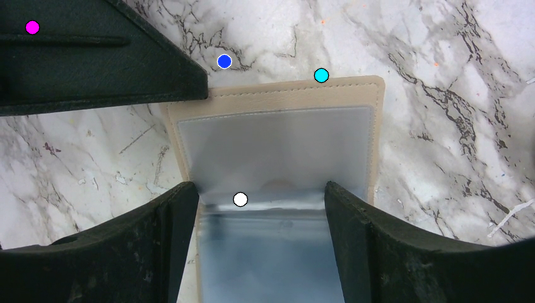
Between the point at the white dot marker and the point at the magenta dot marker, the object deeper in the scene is the point at the white dot marker.
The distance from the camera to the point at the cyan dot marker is 153 mm.
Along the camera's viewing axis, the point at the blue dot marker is 164 mm out.
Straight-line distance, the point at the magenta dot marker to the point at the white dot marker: 117 mm.
